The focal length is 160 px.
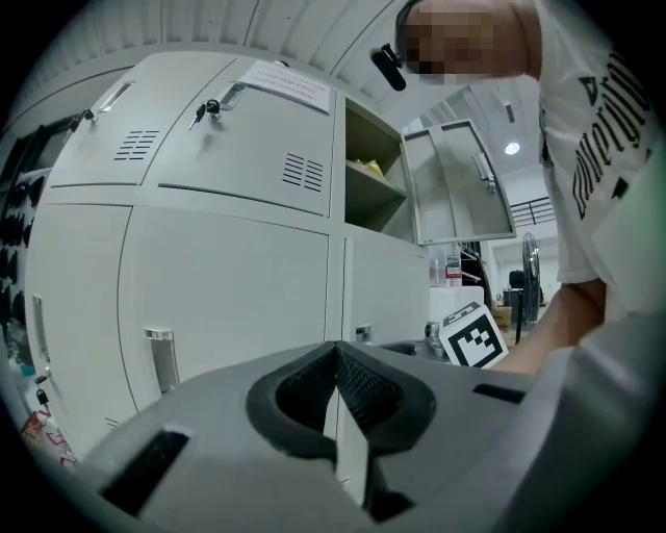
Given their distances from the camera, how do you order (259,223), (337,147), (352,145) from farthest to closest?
1. (352,145)
2. (337,147)
3. (259,223)

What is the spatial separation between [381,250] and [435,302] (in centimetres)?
23.0

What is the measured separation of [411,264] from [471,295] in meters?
0.171

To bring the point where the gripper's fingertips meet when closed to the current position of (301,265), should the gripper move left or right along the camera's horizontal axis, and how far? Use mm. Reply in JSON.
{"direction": "left", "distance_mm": 54}

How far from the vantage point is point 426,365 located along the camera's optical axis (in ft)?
0.203

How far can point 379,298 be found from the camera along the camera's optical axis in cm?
29.4

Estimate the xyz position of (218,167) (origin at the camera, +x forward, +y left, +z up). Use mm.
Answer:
(173, 164, 139)

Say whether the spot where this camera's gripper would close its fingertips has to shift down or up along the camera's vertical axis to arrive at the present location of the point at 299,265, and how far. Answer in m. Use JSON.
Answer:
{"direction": "up", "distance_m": 0.052}

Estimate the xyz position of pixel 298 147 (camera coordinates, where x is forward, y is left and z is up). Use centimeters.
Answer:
(23.9, 6.2, 21.0)

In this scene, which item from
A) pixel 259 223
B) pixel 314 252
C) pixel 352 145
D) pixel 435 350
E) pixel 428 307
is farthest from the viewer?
pixel 352 145

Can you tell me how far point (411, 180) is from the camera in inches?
16.52

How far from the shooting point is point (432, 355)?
157mm

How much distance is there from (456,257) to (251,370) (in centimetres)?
71.0

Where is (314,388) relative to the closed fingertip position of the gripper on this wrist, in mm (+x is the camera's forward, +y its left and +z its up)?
(-36, 18, -16)

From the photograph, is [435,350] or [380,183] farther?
[380,183]

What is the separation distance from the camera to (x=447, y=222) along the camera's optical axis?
356 millimetres

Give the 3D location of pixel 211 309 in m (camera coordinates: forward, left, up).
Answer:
(0.160, 0.148, -0.055)

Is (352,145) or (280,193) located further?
(352,145)

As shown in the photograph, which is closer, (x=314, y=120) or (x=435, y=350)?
(x=435, y=350)

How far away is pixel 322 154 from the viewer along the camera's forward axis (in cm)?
26.3

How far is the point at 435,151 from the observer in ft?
1.257

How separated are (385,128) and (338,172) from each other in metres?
0.370

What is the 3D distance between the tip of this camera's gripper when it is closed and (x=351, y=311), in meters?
0.152

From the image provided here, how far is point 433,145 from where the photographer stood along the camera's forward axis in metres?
0.387

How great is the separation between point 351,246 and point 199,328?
256 mm

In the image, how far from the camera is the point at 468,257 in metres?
1.486

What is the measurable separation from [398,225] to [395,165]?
0.247 meters
